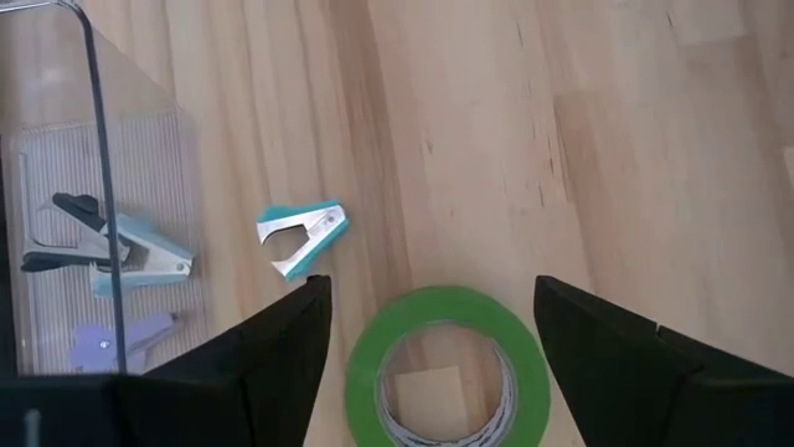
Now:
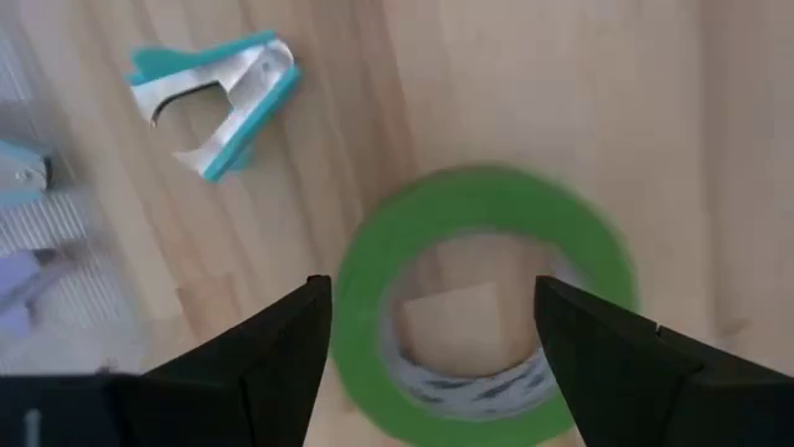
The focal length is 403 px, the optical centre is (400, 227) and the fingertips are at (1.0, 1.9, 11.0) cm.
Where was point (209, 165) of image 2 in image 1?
[289, 270]
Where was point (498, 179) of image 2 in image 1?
[458, 293]
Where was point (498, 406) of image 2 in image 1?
out of view
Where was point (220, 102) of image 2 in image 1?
[300, 236]
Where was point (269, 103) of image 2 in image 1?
[330, 238]
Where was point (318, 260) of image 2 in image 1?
[341, 339]
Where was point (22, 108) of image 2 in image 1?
[186, 227]
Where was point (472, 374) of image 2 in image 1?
[441, 439]
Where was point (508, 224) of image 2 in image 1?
[466, 323]
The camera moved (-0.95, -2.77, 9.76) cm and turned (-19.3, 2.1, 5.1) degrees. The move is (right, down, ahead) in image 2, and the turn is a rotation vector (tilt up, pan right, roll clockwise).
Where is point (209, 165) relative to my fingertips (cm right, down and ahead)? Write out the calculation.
Same point in image 1: (289, 270)
Lens distortion: small
Corrected for the turn = (289, 270) rotated by (19.3, -2.1, -5.1) degrees = (269, 143)
Parallax in x = 269 − 209 = 60 px
Pixels from centre = 269 − 400 = -131 px
Depth = (focal length × move right − pixels from centre × move ahead) ÷ parallax = (403 × (-0.95) − (-131) × 9.76) ÷ 60 = (-382.85 − (-1278.56)) ÷ 60 = 895.71 ÷ 60 = 14.9 cm
Right of the camera = (x − centre x) × depth ÷ focal length = (209 − 400) × 14.9 ÷ 403 = -7.1 cm
Down from the camera = (y − centre y) × depth ÷ focal length = (165 − 227) × 14.9 ÷ 403 = -2.3 cm
Offset = (right, down, depth) − fingertips = (-7.1, -2.3, 14.9) − (1.0, 1.9, 11.0) = (-8.1, -4.2, 3.9) cm
Is that point where the fingertips would close? no
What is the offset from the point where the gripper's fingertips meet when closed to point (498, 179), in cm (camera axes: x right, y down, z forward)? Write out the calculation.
Same point in image 1: (458, 293)
Lens distortion: small
Corrected for the turn = (458, 293) rotated by (19.3, -2.1, -5.1) degrees = (443, 151)
Parallax in x = 443 − 498 = -55 px
Pixels from centre = 443 − 400 = 43 px
Depth = (focal length × move right − pixels from centre × move ahead) ÷ parallax = (403 × (-0.95) − 43 × 9.76) ÷ (-55) = (-382.85 − 419.68) ÷ (-55) = -802.53 ÷ (-55) = 14.6 cm
Right of the camera = (x − centre x) × depth ÷ focal length = (498 − 400) × 14.6 ÷ 403 = 3.6 cm
Down from the camera = (y − centre y) × depth ÷ focal length = (179 − 227) × 14.6 ÷ 403 = -1.7 cm
Offset = (right, down, depth) − fingertips = (3.6, -1.7, 14.6) − (1.0, 1.9, 11.0) = (2.6, -3.6, 3.6) cm
Is that point where the fingertips would close? no
